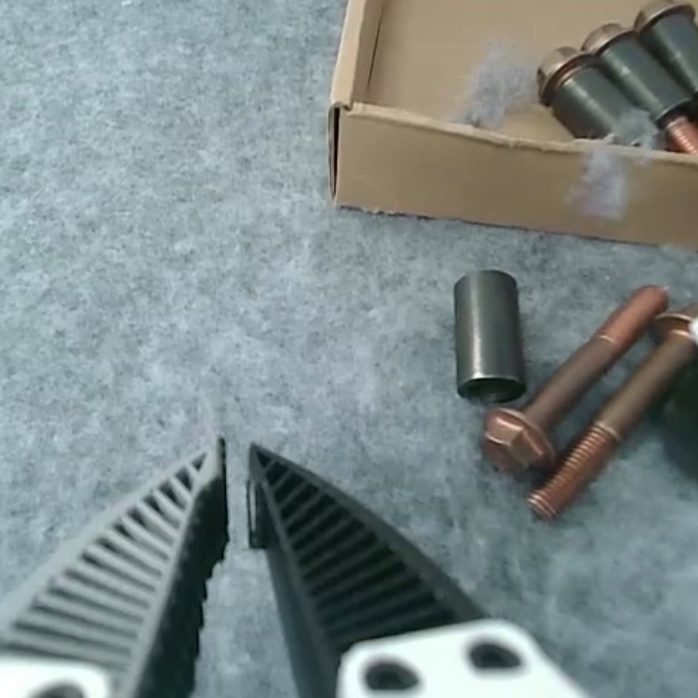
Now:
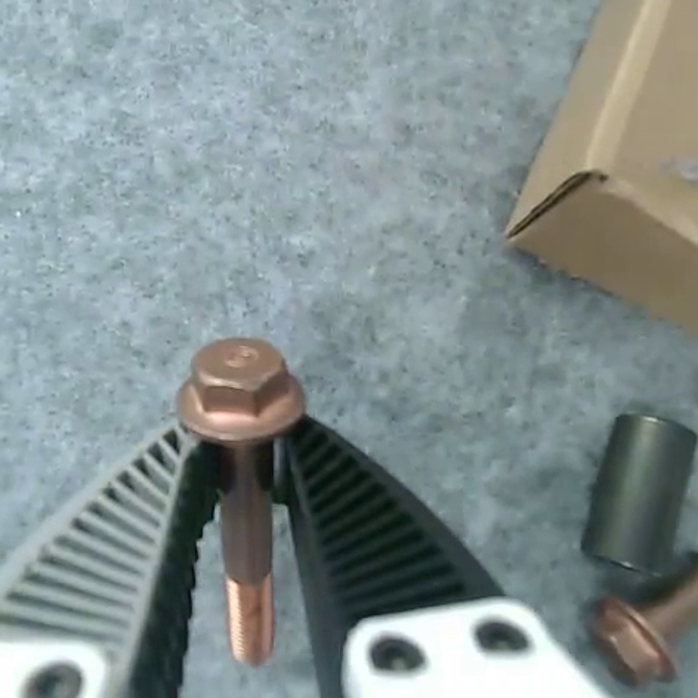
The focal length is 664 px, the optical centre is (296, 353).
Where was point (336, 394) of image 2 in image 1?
[231, 339]
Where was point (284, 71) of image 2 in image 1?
[151, 148]
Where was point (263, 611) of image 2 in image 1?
hidden
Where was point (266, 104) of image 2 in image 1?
[141, 169]
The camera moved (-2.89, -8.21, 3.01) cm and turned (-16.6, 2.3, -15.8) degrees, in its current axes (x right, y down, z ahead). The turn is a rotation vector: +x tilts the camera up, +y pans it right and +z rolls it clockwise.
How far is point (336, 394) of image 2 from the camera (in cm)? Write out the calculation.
Match in image 1: (231, 339)
Lens distortion: small
With the camera's turn undone = (231, 339) rotated by (16.6, -2.3, 15.8) degrees = (234, 119)
Shift in y = 119 - 394 = -275 px
Pixels from centre = 119 - 353 = -234 px
Depth = (focal length · move down - pixels from centre · move ahead) / shift = (664 · (-8.21) - (-234) · 3.01) / (-275) = (-5451.44 - (-704.34)) / (-275) = -4747.1 / (-275) = 17.3 cm
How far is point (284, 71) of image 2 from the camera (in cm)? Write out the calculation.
Match in image 1: (151, 148)
Lens distortion: small
With the camera's turn undone = (151, 148) rotated by (16.6, -2.3, 15.8) degrees = (199, -135)
Shift in y = -135 - 71 = -206 px
Pixels from centre = -135 - 353 = -488 px
Depth = (focal length · move down - pixels from centre · move ahead) / shift = (664 · (-8.21) - (-488) · 3.01) / (-206) = (-5451.44 - (-1468.88)) / (-206) = -3982.56 / (-206) = 19.3 cm
